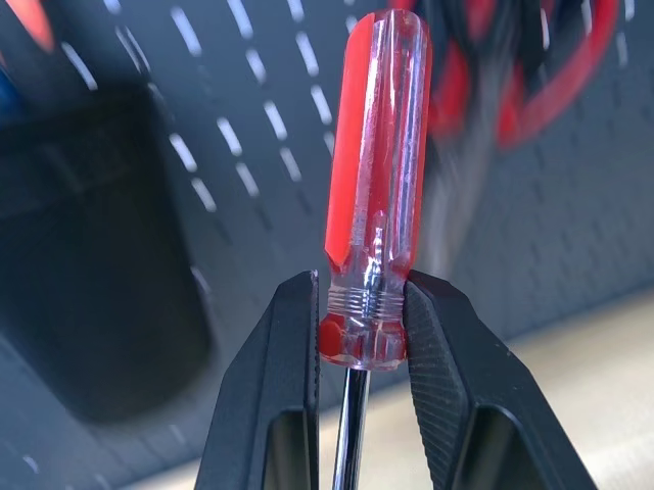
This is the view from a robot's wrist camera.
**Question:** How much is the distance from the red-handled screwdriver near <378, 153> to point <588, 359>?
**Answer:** approx. 11.4 inches

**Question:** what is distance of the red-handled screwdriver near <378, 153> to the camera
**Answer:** approx. 3.7 inches

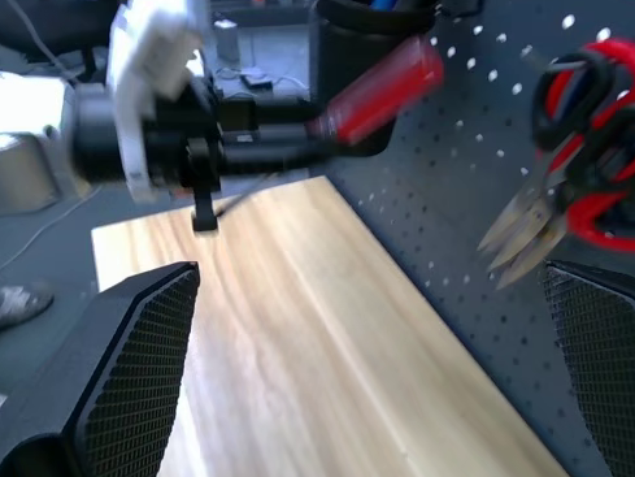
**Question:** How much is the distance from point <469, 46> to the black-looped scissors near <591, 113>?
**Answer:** approx. 5.6 inches

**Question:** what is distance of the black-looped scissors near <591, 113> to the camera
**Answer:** approx. 8.8 inches

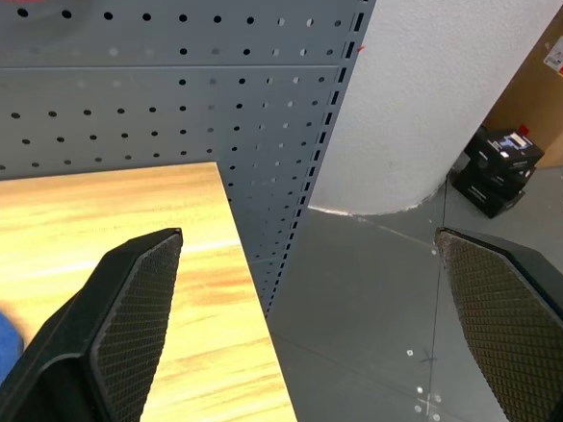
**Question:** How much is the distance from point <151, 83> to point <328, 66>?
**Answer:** approx. 6.5 inches

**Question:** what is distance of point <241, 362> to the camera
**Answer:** approx. 10.1 inches

